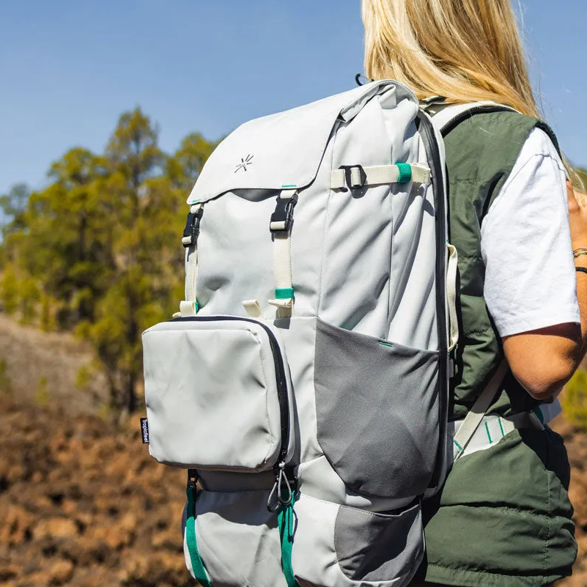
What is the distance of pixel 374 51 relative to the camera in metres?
1.52

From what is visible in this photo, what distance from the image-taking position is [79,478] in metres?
6.04

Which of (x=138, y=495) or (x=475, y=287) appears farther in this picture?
(x=138, y=495)

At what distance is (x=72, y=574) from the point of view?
4.13 metres

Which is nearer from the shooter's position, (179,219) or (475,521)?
(475,521)

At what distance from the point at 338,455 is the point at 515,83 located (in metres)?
0.83

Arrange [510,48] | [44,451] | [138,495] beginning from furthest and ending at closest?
[44,451]
[138,495]
[510,48]

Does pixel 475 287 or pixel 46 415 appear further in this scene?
pixel 46 415

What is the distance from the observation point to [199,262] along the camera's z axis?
143 centimetres

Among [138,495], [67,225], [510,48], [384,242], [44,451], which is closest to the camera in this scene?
[384,242]

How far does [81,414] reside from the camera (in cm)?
911

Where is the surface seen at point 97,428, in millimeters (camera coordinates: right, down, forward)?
(-2039, 1405, 8044)

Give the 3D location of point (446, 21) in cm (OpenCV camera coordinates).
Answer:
(28, -50, 144)

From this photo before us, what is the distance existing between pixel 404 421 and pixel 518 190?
423 mm

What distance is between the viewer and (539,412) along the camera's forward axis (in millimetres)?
1405

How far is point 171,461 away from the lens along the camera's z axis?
135 cm

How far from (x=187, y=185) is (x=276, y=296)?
7954 millimetres

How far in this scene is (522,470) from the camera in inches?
51.6

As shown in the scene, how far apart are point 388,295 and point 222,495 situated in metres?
0.46

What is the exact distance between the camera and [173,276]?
9.13 m

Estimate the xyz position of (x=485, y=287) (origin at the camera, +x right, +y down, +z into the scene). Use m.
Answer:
(0.32, -0.01, 1.29)

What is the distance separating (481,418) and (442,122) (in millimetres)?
524

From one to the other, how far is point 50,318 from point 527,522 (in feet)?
63.5
